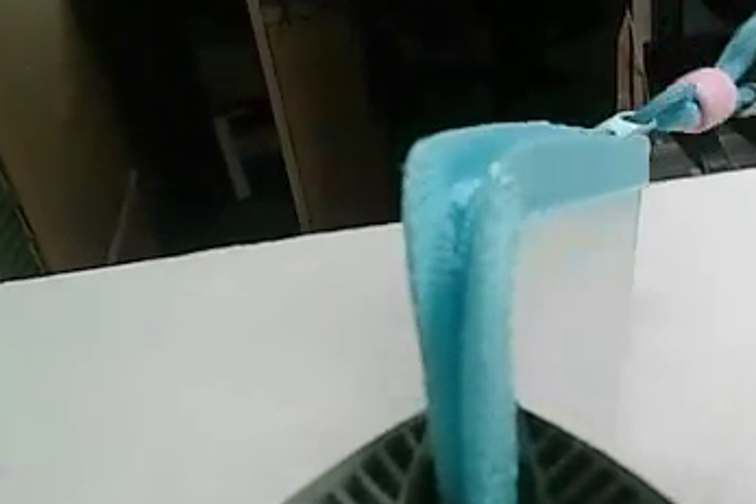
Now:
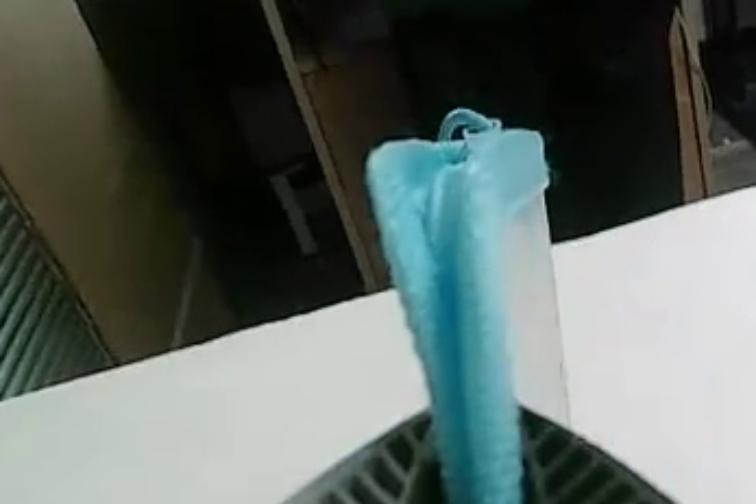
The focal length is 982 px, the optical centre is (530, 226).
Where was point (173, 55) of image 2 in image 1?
out of view
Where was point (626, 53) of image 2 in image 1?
[577, 44]
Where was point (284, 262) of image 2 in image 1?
[216, 203]
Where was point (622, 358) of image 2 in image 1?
[548, 305]
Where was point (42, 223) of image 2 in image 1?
out of view
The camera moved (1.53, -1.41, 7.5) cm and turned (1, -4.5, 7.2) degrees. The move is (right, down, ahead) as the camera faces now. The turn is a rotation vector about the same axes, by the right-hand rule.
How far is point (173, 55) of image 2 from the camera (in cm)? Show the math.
In image 1: out of view, so can't triangulate
Estimated depth: about 200.4 cm
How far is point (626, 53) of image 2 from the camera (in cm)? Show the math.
In image 1: (577, 44)
Lens distortion: small
With the camera's turn undone = (577, 44) rotated by (-1, 4.5, -7.2) degrees = (632, 51)
Parallax in x = 632 - 626 = 6 px, too small to triangulate
Estimated depth: about 114.3 cm
